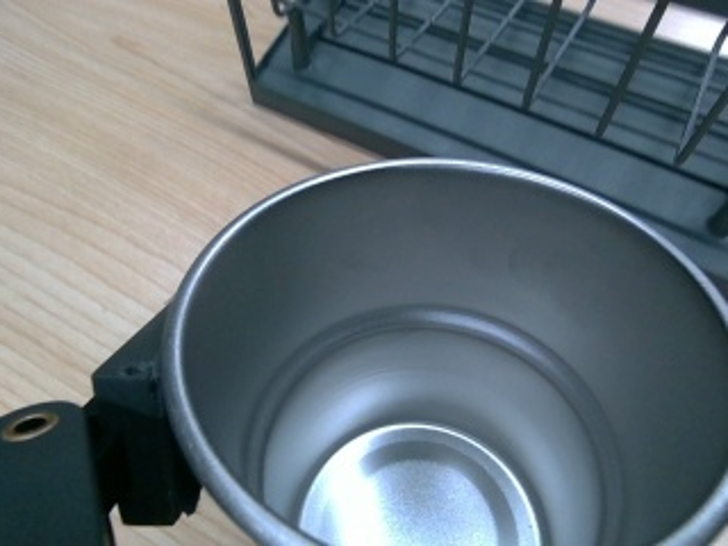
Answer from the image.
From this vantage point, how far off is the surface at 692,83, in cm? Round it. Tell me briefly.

About 20 cm.

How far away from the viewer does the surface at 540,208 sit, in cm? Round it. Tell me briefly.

Roughly 8 cm.

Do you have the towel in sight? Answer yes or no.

No

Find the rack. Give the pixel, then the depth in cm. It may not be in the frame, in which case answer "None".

551,126, 20 cm

